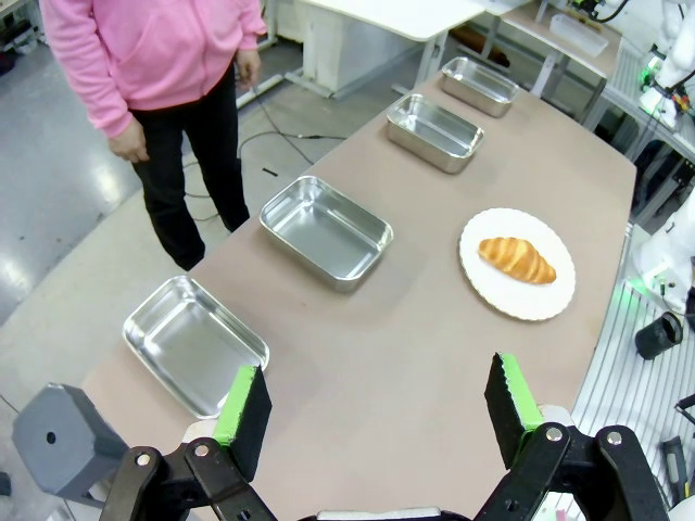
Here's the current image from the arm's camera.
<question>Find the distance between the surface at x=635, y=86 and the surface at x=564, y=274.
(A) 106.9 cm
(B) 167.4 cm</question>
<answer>B</answer>
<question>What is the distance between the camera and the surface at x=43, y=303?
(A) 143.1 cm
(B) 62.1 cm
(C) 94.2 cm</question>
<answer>A</answer>
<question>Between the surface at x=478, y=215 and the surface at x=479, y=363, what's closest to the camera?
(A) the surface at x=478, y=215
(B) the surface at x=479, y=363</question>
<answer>B</answer>
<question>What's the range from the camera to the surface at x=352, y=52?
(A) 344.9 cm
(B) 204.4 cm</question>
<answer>B</answer>
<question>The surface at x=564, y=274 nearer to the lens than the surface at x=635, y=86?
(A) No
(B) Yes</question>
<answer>B</answer>
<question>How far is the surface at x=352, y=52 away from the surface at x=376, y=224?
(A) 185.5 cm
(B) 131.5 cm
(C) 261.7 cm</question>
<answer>A</answer>
